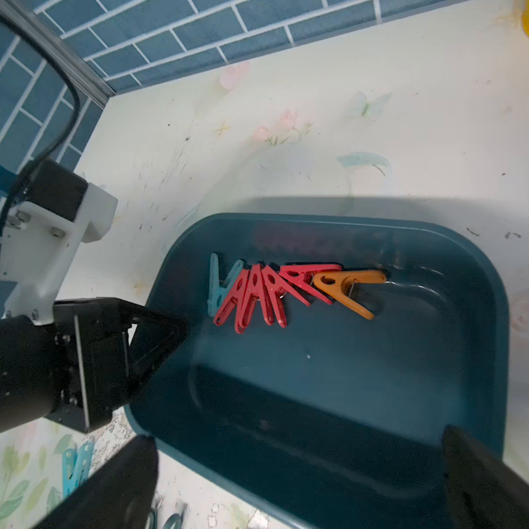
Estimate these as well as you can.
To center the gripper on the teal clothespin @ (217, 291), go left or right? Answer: Hmm, left.
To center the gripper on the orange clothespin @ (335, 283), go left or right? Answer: Hmm, right.
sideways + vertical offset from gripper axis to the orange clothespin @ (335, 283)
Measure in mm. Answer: Move 34 mm right and 25 mm down.
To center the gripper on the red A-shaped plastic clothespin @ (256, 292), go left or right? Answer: Hmm, left.
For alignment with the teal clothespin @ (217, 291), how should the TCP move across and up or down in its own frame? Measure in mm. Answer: Move 68 mm left and 47 mm down.
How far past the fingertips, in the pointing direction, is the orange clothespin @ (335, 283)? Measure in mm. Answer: 146 mm ahead.
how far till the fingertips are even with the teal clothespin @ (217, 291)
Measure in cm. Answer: Looks like 17.4 cm.
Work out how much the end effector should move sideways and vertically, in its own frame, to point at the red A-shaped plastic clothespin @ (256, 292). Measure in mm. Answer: You'd move 32 mm left and 45 mm down.
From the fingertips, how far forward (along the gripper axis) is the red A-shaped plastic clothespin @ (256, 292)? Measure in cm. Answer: Approx. 16.7 cm.
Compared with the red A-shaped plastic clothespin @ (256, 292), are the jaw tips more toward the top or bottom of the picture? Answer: The jaw tips are closer to the bottom edge than the red A-shaped plastic clothespin @ (256, 292).
